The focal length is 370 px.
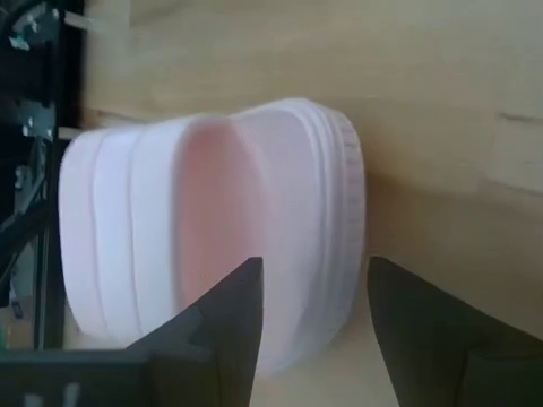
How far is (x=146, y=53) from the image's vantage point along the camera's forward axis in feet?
0.629

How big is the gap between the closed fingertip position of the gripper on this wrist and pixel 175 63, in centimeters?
12.0

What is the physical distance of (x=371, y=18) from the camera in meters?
0.096

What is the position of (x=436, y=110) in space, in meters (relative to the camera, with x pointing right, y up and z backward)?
(0.039, 0.022, -0.085)

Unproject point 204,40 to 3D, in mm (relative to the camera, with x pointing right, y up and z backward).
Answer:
(-28, 69, -155)

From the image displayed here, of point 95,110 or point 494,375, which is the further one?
point 95,110

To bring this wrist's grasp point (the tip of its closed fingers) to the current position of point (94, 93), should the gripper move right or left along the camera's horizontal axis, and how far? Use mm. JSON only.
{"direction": "left", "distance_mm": 131}

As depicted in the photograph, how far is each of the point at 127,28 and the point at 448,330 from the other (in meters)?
0.221

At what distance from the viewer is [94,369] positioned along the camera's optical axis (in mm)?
35

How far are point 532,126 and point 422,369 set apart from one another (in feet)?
0.177

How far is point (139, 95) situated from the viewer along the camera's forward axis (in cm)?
19.7

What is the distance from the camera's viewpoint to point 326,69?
0.354 feet

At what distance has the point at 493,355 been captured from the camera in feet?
0.177

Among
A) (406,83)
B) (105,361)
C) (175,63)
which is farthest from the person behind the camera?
(175,63)

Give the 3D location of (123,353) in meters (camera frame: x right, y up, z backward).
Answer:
(-0.014, -0.014, -0.036)

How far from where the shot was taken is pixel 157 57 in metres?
0.184

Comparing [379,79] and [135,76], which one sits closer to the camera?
[379,79]

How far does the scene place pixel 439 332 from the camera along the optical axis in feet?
0.219

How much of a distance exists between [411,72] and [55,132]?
266 mm

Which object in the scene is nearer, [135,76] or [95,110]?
[135,76]

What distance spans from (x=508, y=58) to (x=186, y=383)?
8.4 centimetres

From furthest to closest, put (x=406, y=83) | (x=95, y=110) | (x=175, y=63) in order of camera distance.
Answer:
(x=95, y=110)
(x=175, y=63)
(x=406, y=83)

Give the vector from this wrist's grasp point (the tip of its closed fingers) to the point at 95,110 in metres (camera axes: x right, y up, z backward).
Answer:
(-0.130, 0.080, -0.134)

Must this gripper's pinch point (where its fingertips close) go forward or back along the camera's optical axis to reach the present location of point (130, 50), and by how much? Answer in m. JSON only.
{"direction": "forward", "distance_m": 0.098}

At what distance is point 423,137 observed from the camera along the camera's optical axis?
88mm

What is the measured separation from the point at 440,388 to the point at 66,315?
298 millimetres

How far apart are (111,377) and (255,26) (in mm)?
125
